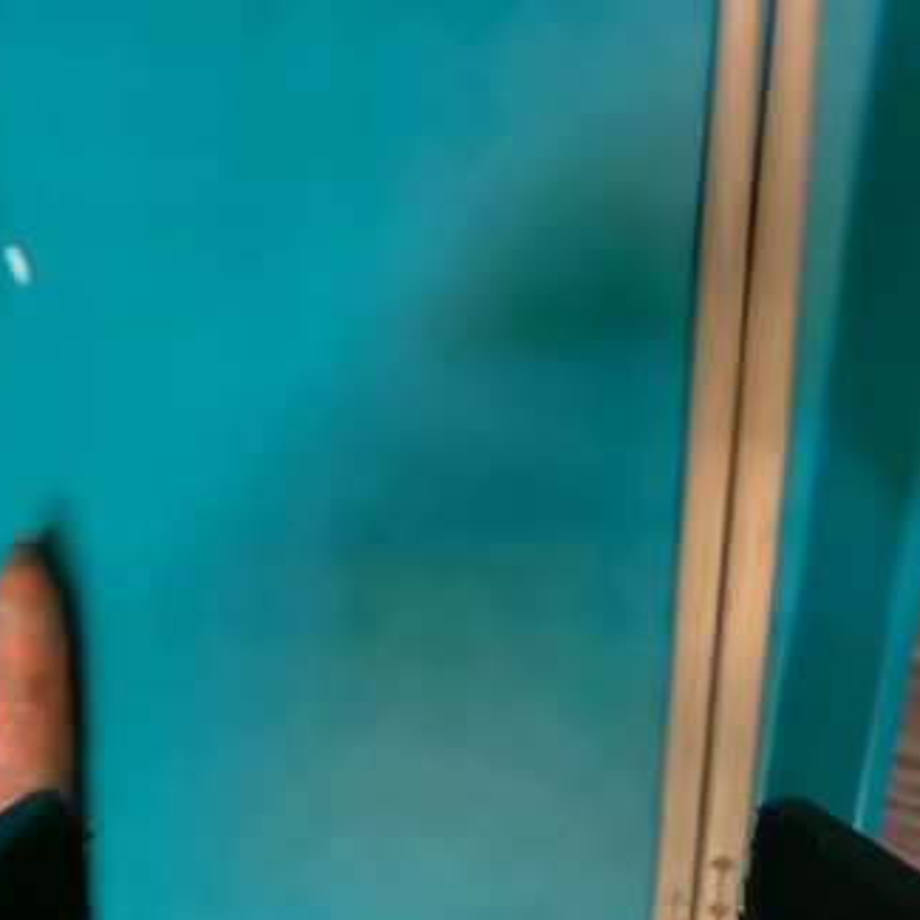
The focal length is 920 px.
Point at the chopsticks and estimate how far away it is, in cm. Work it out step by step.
Location: (734, 510)
Edges: (686, 506), (779, 513)
Span in pixels = sqrt((779 - 686)^2 + (513 - 506)^2) = 93 px
True span ≈ 1.4 cm
Distance = focal length * true span / span in pixels = 920 * 1.4 / 93 = 13.8 cm
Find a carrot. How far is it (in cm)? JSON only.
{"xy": [18, 694], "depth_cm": 17.0}
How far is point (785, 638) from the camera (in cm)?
15.1
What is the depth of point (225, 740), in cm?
18.1
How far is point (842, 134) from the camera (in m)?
0.13
